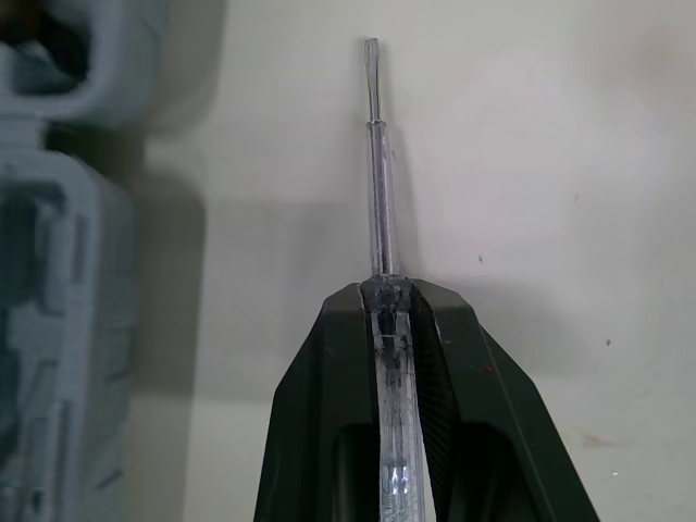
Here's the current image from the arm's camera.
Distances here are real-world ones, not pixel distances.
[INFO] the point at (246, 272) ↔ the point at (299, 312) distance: 1.7 cm
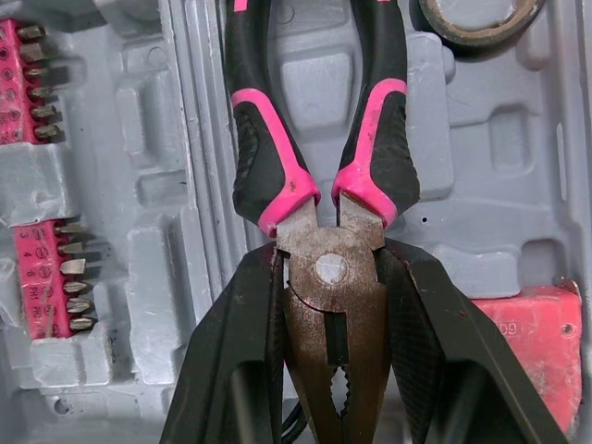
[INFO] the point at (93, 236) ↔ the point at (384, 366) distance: 12.6 cm
